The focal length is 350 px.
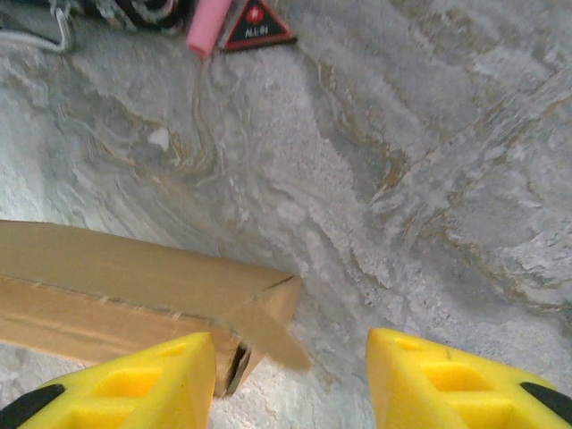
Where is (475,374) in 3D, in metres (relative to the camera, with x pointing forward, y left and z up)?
(0.068, -0.037, -0.031)

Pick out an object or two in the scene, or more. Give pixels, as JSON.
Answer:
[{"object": "paper box", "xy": [116, 277]}]

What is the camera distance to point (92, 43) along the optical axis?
0.331 metres

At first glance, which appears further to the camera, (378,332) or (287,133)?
(287,133)

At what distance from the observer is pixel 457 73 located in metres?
0.277

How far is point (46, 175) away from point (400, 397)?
35.3cm

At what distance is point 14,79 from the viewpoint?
33.6 cm

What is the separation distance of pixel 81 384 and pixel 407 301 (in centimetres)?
23.0

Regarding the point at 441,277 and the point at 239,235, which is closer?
the point at 441,277

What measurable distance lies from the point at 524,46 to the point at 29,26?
451mm

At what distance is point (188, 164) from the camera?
29.6 cm

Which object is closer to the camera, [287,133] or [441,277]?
[441,277]

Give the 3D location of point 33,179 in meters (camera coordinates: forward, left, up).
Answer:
(0.315, 0.232, 0.033)

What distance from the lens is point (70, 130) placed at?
318 millimetres

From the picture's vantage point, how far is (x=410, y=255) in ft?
0.852

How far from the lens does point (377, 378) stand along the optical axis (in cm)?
8.4

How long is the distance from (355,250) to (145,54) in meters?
0.259

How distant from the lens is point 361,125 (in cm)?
28.1
